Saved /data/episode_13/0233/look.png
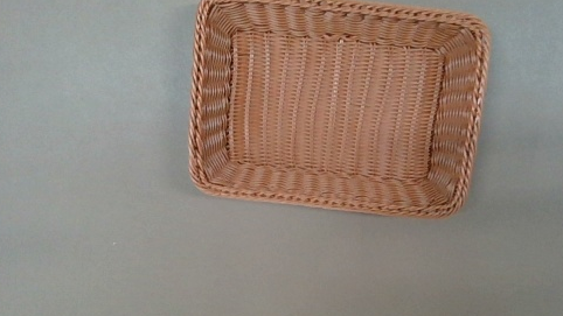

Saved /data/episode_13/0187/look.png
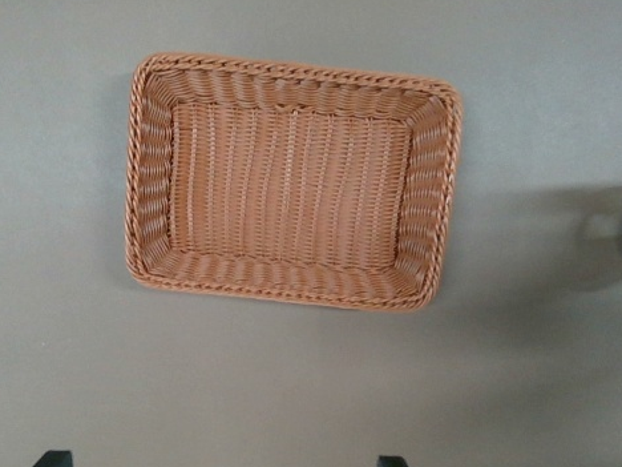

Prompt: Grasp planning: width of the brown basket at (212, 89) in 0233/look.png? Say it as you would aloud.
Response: three hundred forty-seven millimetres

